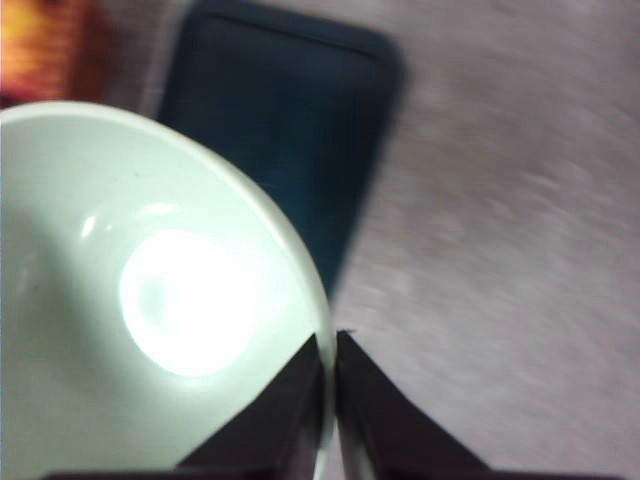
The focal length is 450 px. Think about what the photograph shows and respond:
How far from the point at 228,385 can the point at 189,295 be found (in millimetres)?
35

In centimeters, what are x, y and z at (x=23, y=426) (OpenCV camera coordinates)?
(-9.9, 6.1, 14.7)

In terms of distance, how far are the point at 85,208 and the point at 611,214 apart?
0.248 meters

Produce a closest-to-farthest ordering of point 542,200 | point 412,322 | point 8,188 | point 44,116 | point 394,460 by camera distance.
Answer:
point 394,460 < point 44,116 < point 8,188 < point 542,200 < point 412,322

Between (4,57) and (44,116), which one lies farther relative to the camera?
(4,57)

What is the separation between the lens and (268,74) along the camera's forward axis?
0.294 metres

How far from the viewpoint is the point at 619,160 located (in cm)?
24.1

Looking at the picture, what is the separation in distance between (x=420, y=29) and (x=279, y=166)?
118 mm

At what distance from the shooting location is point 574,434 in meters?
0.246

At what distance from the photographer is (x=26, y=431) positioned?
0.481ft

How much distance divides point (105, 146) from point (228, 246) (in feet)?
0.157

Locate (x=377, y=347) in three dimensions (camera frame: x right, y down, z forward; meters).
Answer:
(0.030, 0.067, 0.278)

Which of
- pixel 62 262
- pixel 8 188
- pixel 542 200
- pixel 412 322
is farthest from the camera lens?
pixel 412 322

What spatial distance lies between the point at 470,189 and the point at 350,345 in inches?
6.88

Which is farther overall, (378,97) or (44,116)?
(378,97)

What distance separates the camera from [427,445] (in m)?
0.072

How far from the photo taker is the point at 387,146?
0.274m

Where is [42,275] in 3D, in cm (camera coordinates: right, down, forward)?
(-9.8, 1.3, 15.6)

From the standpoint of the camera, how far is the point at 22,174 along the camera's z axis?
133 mm

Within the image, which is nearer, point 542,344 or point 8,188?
point 8,188

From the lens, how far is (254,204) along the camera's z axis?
103 mm

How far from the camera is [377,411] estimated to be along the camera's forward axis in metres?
0.083

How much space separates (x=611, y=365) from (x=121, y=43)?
37.7 cm
